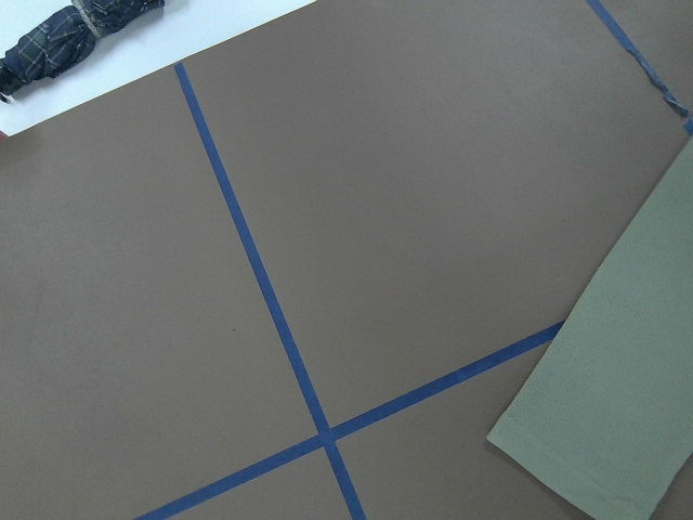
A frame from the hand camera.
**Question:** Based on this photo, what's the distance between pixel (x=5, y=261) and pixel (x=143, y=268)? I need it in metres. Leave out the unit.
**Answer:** 0.139

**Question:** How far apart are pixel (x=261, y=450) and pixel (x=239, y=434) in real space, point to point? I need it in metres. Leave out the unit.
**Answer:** 0.022

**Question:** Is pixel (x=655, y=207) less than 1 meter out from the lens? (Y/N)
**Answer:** Y

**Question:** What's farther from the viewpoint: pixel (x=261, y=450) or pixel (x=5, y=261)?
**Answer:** pixel (x=5, y=261)

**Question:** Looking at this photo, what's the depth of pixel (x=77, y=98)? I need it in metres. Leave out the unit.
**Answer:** 0.633

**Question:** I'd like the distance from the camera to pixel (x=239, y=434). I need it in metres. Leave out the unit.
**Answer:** 0.410

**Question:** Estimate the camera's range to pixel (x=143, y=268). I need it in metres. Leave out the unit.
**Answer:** 0.459

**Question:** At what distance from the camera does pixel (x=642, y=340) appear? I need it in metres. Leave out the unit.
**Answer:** 0.400

